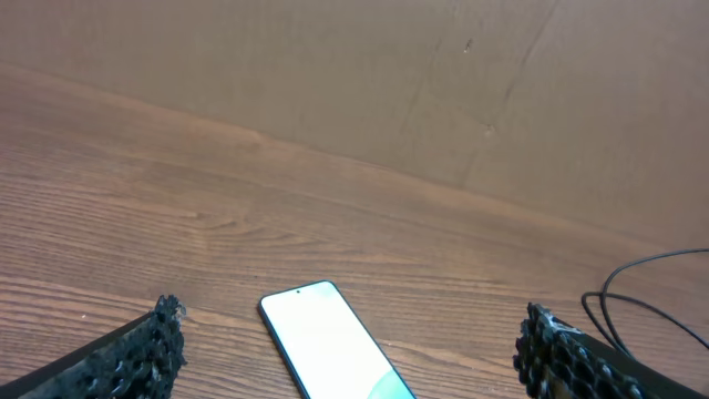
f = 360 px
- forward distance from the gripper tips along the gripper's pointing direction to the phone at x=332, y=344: 13.6 centimetres
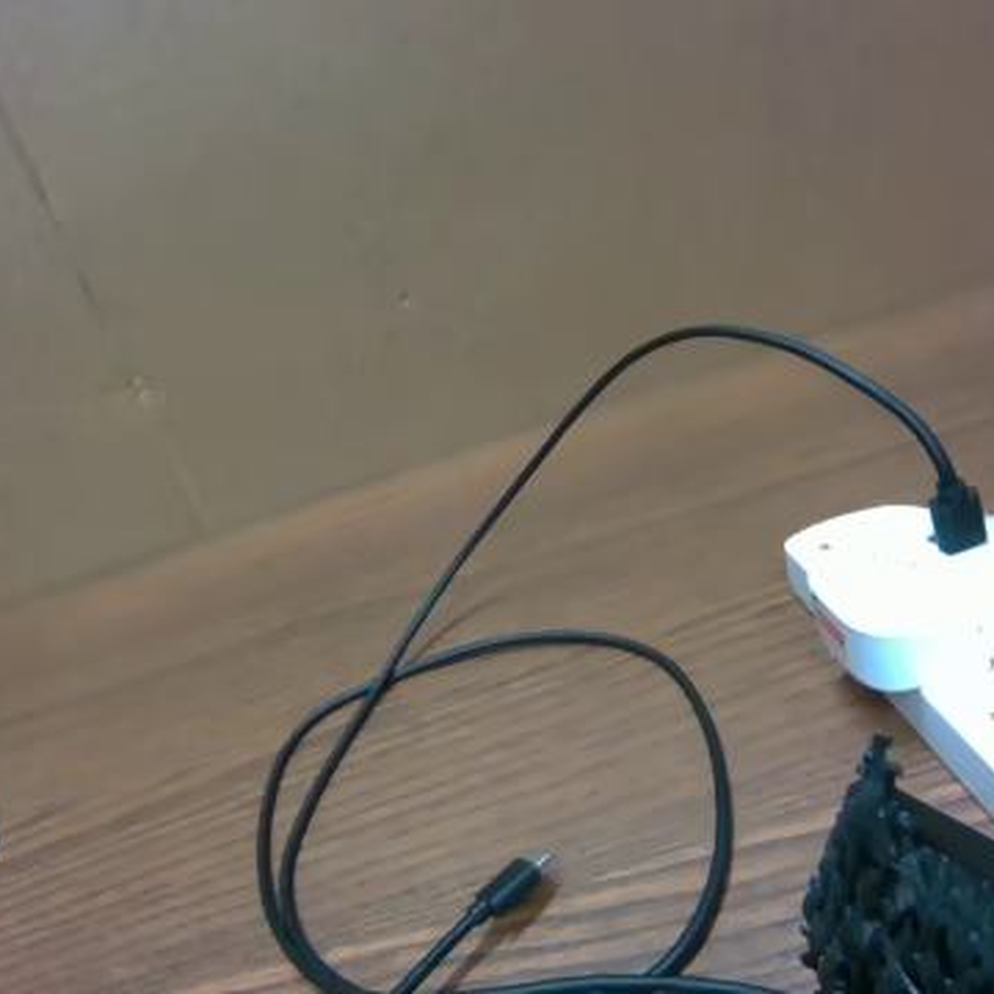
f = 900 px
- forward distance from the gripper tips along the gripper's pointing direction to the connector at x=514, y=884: 14.1 centimetres
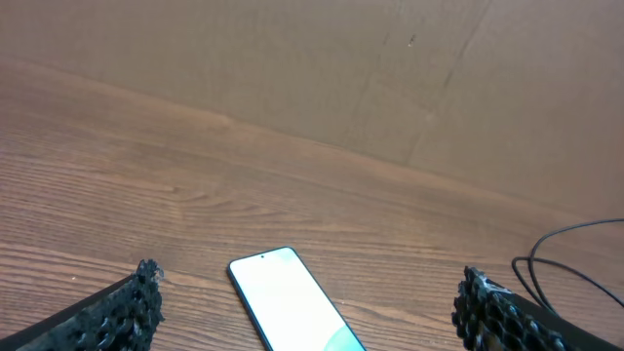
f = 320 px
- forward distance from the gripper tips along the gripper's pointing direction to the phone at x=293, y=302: 13.7 centimetres
